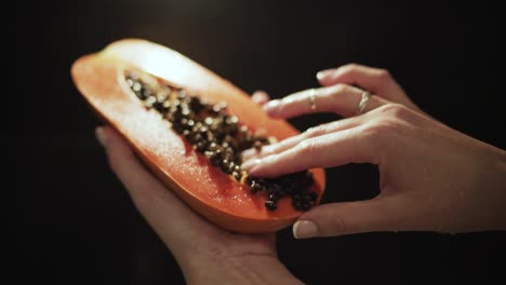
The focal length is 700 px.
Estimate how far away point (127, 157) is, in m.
0.461
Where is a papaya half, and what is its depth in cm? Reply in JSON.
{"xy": [188, 151], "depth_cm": 43.5}
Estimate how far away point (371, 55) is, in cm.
61.2
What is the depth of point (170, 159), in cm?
42.6
